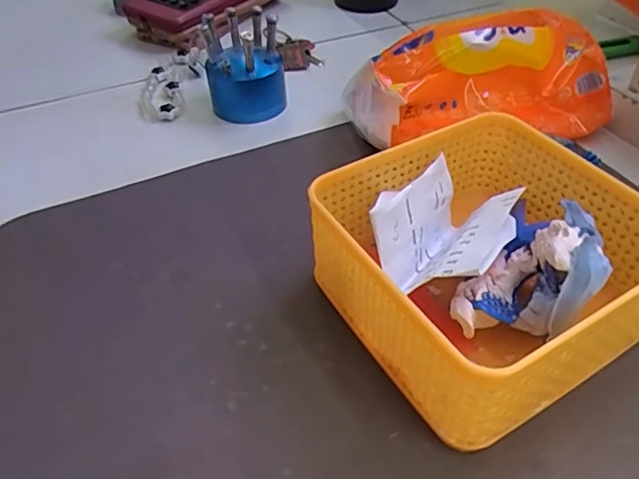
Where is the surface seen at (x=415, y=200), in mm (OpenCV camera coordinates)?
(48, -19, 266)

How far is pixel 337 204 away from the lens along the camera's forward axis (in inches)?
10.93

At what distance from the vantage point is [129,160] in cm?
43.7

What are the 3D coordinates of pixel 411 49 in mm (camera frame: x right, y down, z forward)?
(61, -125, 356)

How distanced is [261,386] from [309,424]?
0.096 ft

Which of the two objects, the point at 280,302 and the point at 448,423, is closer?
the point at 448,423

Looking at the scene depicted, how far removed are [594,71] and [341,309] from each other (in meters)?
0.24

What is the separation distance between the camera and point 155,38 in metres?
0.53

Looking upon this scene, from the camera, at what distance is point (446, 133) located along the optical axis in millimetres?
288

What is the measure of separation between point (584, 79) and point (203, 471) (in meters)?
0.33

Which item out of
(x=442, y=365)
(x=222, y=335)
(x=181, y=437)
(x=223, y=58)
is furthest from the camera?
(x=223, y=58)

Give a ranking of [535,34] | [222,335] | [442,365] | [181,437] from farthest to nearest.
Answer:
[535,34], [222,335], [181,437], [442,365]

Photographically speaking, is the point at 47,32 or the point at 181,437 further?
the point at 47,32

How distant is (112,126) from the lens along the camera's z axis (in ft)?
1.42

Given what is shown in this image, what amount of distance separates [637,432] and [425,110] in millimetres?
215

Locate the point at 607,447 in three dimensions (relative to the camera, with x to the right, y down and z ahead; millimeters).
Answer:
(122, 88, 226)

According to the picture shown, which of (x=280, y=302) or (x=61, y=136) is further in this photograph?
(x=61, y=136)

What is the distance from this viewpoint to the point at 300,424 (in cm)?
23.9

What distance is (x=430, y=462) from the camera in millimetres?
227

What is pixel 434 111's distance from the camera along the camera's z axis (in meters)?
0.35

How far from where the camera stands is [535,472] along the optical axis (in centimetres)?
21.8

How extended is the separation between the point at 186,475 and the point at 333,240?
11.5cm

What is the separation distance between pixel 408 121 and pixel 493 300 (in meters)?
0.15
